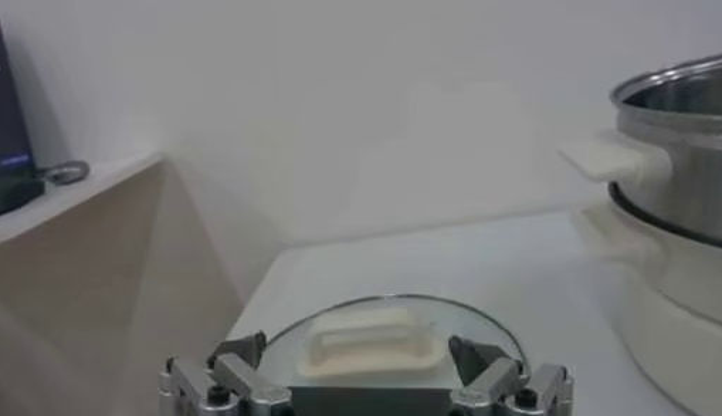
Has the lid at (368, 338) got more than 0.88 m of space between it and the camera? no
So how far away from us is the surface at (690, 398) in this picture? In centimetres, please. That's 32.0 cm.
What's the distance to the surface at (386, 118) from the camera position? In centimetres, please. It's 72.7 cm away.
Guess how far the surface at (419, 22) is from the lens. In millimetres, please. 682 mm.
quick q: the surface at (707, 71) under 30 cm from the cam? no
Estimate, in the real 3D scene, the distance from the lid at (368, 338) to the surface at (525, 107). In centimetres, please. It's about 44.6 cm.
